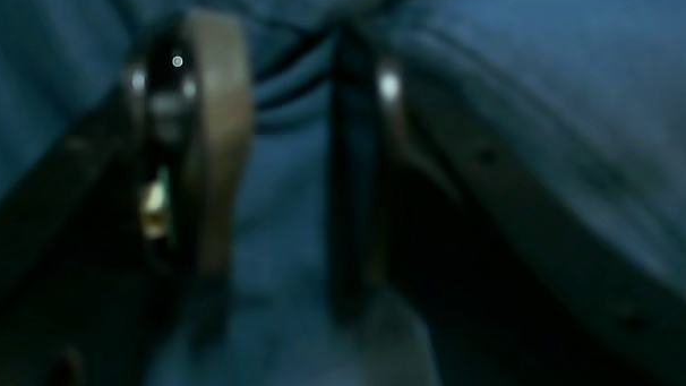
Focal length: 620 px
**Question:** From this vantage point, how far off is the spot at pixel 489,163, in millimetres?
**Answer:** 81

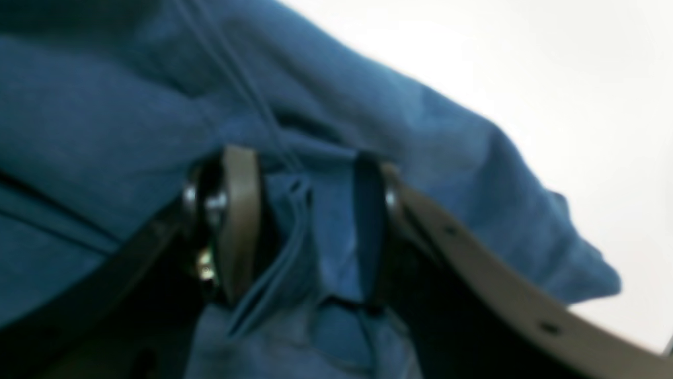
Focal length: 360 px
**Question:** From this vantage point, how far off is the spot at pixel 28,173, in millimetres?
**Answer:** 90

